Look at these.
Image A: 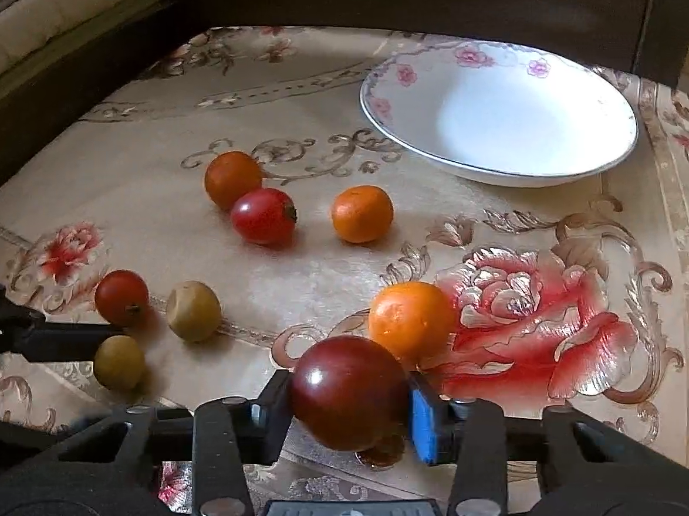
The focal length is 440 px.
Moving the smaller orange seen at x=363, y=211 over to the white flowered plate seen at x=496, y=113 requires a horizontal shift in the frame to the right.
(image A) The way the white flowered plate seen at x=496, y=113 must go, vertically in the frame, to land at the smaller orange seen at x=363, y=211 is down.
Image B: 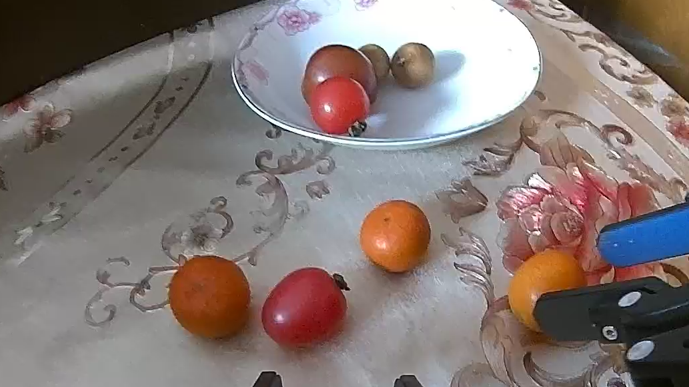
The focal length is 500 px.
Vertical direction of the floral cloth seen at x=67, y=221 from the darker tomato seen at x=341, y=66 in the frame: down
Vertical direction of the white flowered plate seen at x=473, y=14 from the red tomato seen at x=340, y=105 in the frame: up
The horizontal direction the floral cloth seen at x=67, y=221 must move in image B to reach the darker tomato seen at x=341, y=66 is right.
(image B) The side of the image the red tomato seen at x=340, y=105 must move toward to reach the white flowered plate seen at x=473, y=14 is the right.
